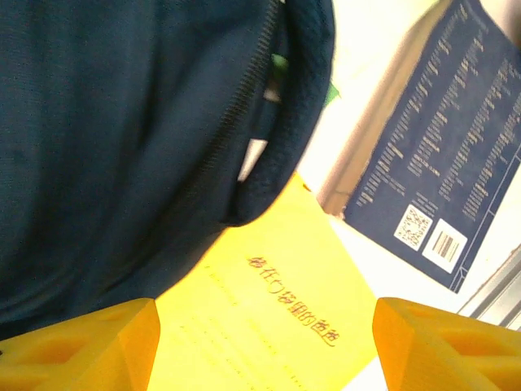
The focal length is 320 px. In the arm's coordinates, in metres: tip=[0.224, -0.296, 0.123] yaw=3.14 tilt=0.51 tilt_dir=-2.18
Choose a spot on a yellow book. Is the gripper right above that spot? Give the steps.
Yellow book: pixel (277, 301)
Where the gripper would land: (218, 254)
Gap right in the picture: about 0.034 m
Gap up in the picture: about -0.031 m
Picture right, in the arm's axes = (cos(yaw), sin(yaw)) = (cos(3.14), sin(3.14)) = (-1.000, 0.002)
Picture up, in the arm's axes = (-sin(yaw), cos(yaw)) = (-0.002, -1.000)
Move = gap right * picture right + gap up * picture up = 0.034 * (-1.000, 0.002) + (-0.031) * (-0.002, -1.000) = (-0.034, 0.031) m
New position = tip + move = (0.224, -0.296) + (-0.034, 0.031) = (0.190, -0.265) m
Distance to move = sqrt((-0.034)^2 + 0.031^2) = 0.046 m
Lined up (within 0.02 m)? 0.046 >= 0.02, so no
